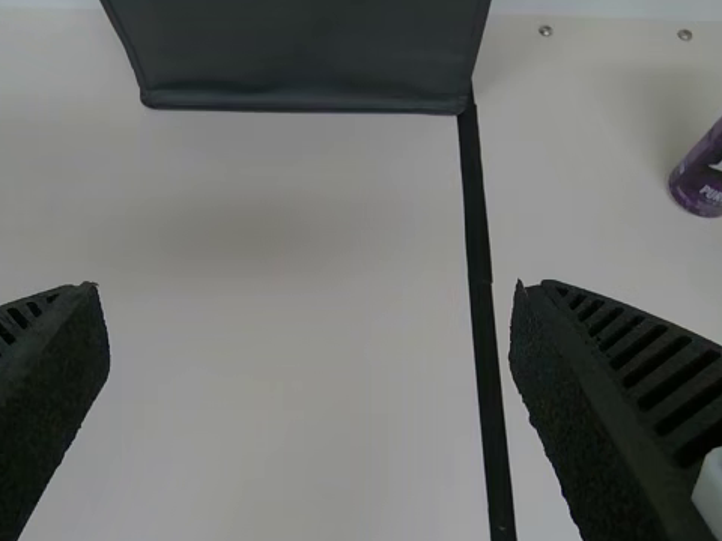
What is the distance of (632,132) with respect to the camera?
1.767 feet

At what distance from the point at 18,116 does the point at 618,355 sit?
0.578m

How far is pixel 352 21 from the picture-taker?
45.2 centimetres

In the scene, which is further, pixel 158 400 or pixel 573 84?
pixel 573 84

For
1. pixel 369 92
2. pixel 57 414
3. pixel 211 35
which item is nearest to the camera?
pixel 57 414

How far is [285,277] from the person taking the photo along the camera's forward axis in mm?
469

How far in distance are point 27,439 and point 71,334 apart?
0.020 metres

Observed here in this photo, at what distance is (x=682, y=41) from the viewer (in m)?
0.589

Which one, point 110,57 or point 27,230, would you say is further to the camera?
point 110,57

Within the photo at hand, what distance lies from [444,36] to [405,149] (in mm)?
101

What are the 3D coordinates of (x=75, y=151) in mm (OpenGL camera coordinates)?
(-250, 105, -511)

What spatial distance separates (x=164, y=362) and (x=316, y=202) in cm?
17.7

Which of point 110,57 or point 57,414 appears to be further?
point 110,57

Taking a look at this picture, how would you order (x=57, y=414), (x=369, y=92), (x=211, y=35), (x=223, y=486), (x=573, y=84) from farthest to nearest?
(x=573, y=84) > (x=369, y=92) > (x=211, y=35) > (x=223, y=486) > (x=57, y=414)

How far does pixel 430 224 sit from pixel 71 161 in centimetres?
31.6

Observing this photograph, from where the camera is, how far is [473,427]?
0.427m

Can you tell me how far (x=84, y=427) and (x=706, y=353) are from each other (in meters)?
0.424

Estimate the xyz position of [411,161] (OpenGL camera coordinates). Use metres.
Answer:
(0.044, 0.095, -0.517)

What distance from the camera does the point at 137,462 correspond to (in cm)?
40.8

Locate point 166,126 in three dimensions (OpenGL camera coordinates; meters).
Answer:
(-0.175, 0.129, -0.524)

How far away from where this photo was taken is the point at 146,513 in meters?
0.395

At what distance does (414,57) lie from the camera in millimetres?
486

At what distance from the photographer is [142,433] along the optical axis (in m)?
0.416
